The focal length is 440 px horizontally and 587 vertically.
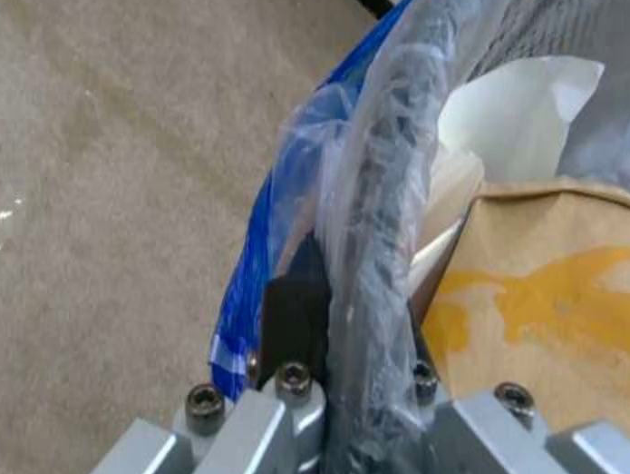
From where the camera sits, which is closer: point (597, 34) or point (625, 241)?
point (625, 241)

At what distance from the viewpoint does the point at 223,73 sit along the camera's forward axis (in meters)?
0.821

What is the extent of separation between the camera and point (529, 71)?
152 millimetres

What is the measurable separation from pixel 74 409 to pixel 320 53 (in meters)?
0.775

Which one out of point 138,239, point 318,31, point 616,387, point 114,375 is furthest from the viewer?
point 318,31

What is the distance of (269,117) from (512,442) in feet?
2.603

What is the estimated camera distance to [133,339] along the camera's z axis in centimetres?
52.2

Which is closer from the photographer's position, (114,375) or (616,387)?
(616,387)

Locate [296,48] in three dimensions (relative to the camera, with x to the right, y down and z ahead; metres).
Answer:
(-0.041, -0.306, 0.984)

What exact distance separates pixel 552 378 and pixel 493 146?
62mm

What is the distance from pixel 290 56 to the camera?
957 millimetres

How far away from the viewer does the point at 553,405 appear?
0.115m

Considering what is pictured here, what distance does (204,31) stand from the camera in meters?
0.844

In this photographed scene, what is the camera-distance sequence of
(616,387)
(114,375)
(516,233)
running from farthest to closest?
(114,375), (516,233), (616,387)

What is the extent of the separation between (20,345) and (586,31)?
523 mm

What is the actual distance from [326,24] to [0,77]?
28.44 inches

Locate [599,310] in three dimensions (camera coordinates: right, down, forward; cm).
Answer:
(7.4, 1.4, 11.9)

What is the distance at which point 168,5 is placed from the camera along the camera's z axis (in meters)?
0.820

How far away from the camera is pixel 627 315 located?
0.378 feet

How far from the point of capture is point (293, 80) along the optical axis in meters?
0.927

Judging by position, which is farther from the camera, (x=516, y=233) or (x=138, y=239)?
(x=138, y=239)

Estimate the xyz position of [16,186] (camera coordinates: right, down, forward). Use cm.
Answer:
(-36.8, -4.7, 52.6)

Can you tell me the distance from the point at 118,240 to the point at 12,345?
0.159 m
